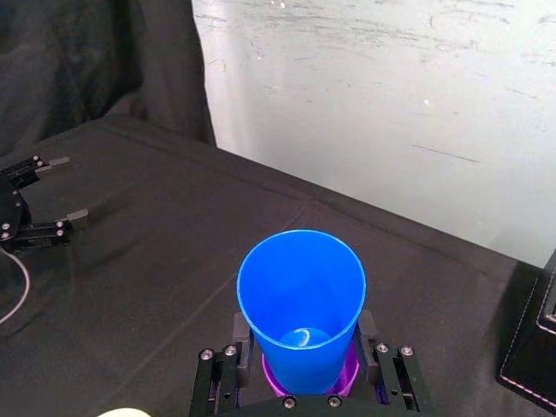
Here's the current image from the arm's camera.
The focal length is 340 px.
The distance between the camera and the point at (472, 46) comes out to 512 mm.
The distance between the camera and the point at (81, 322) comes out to 359 mm.
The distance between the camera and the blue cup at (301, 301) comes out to 190 mm.
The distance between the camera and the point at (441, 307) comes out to 333 mm.
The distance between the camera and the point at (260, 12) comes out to 732 mm.
